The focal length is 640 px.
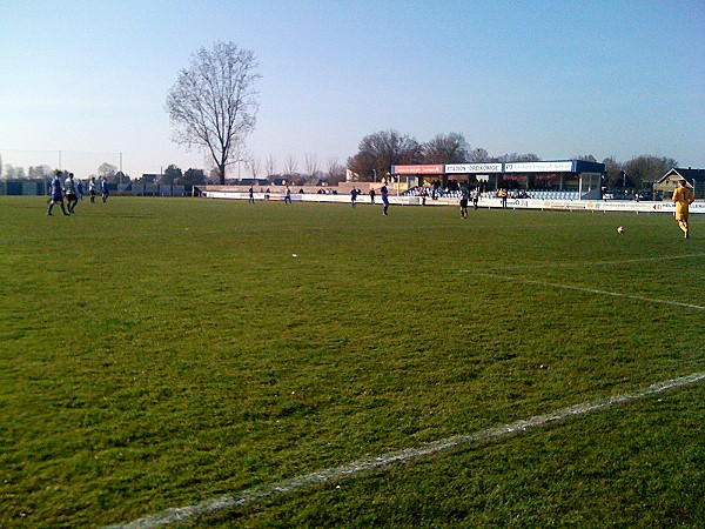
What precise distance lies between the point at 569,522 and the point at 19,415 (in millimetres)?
3668

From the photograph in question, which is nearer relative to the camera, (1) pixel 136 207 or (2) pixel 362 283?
(2) pixel 362 283

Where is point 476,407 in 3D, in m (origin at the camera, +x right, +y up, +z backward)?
(0.96, -1.10, -4.91)

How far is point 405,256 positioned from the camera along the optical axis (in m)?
15.2

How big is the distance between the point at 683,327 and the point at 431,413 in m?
4.59

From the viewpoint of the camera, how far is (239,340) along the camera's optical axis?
6.81 metres

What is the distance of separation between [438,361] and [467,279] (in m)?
5.69

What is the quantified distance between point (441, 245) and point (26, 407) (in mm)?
14824

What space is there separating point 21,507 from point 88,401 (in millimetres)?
1617

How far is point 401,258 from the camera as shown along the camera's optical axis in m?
14.9

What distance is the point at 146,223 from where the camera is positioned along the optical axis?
25.5m

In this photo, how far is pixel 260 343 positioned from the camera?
6676mm

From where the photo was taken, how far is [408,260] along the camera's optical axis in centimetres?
1445

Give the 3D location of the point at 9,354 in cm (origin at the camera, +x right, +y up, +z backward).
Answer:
(-322, -84, -597)

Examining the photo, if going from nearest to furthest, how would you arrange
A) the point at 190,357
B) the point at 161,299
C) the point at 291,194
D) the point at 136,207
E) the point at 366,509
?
1. the point at 366,509
2. the point at 190,357
3. the point at 161,299
4. the point at 136,207
5. the point at 291,194

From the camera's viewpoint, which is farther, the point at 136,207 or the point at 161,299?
the point at 136,207

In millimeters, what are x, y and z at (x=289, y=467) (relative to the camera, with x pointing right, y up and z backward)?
(-378, -1220, -3826)

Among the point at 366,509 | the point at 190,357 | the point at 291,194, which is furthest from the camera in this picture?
the point at 291,194

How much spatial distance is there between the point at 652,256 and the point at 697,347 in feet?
33.7

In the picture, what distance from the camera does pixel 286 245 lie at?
58.0 ft

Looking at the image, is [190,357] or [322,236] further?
[322,236]

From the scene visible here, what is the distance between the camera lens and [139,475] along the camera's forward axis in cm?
368

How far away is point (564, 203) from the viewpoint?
53469 millimetres
